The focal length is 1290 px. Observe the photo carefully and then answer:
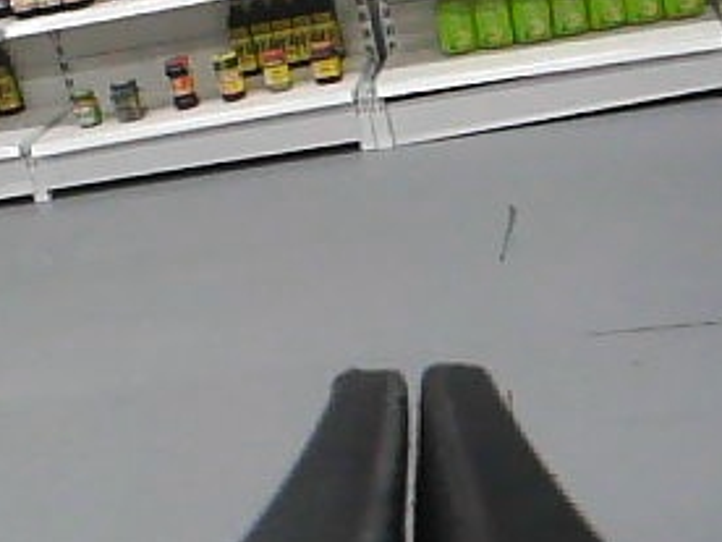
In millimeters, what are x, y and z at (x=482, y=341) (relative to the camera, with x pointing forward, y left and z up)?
(2235, -208, -121)

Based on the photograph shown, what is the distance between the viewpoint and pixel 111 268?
9.588ft

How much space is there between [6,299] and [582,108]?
144.4 centimetres

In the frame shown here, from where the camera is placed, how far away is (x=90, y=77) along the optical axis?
373.3 centimetres

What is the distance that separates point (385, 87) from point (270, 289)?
2.871 ft

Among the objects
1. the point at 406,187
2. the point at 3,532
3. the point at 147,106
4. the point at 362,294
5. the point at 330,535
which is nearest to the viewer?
the point at 330,535

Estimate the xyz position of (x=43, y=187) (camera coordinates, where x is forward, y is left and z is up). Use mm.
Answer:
(3484, 848, 225)

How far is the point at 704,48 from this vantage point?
3098 millimetres

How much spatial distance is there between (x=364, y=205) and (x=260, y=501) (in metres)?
1.15

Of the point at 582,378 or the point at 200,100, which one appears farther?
the point at 200,100

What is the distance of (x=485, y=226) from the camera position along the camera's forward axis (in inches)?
106.49

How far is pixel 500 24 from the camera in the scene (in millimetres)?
3334

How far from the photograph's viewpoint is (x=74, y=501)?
80.19 inches

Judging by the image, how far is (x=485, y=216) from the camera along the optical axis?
275.0 centimetres

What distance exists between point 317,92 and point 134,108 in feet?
1.64

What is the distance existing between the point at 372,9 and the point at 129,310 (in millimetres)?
1264

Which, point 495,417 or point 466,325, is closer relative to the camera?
point 495,417

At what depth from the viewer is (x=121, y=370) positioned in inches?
95.65

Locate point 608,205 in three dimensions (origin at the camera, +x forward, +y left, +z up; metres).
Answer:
(2.671, -0.512, 0.134)

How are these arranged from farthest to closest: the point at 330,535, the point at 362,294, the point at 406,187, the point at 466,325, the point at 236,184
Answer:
the point at 236,184 > the point at 406,187 > the point at 362,294 > the point at 466,325 > the point at 330,535

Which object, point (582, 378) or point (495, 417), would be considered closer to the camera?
point (495, 417)

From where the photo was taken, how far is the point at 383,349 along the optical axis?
2.28 m

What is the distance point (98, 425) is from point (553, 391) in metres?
0.77
